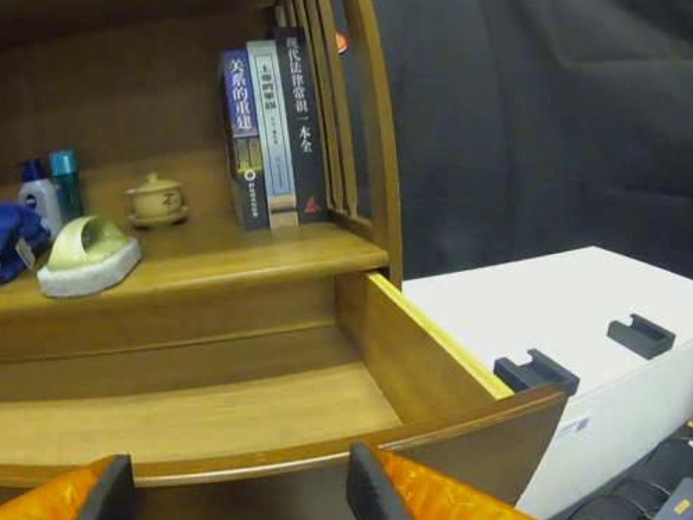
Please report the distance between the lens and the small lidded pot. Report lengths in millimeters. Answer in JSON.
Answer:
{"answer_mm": 595}
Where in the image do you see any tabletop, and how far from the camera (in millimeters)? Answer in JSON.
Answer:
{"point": [197, 268], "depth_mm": 394}
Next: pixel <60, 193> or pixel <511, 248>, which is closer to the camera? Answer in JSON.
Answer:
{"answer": "pixel <60, 193>"}
